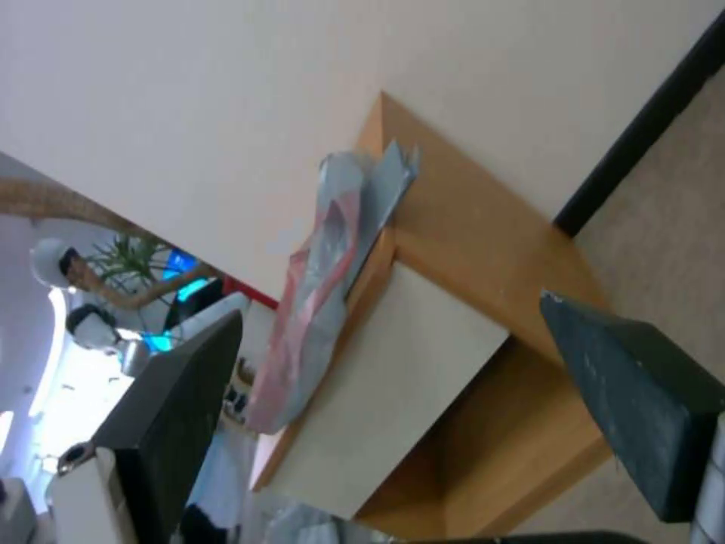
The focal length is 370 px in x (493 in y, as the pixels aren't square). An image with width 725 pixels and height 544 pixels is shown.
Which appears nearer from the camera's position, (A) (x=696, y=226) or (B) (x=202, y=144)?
(A) (x=696, y=226)

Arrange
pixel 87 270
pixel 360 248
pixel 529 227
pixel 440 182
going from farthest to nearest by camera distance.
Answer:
pixel 87 270, pixel 529 227, pixel 440 182, pixel 360 248

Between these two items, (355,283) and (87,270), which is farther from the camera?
(87,270)

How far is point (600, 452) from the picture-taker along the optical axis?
520 millimetres

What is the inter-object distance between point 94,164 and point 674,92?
3.321 feet

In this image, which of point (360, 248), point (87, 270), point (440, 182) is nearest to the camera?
point (360, 248)

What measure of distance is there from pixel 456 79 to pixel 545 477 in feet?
1.605

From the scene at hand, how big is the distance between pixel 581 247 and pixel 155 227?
33.11 inches

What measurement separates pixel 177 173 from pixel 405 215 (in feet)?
1.629

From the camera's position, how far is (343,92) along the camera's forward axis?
0.609m

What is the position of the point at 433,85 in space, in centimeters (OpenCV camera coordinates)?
(11.3, -23.1, 60.0)

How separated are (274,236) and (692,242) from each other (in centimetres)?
69.2

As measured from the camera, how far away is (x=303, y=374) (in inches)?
14.65

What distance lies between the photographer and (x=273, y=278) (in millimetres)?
801

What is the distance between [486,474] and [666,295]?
35.3 cm

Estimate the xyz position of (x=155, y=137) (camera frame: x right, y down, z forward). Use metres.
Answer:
(-0.375, -0.181, 0.649)

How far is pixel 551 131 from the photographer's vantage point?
2.070ft

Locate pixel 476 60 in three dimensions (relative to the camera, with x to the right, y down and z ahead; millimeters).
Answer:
(178, -253, 580)

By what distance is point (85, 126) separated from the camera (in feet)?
2.102

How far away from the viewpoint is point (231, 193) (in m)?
0.703

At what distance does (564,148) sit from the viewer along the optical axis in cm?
64.5

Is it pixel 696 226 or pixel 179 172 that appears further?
pixel 179 172

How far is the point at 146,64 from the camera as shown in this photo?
590mm
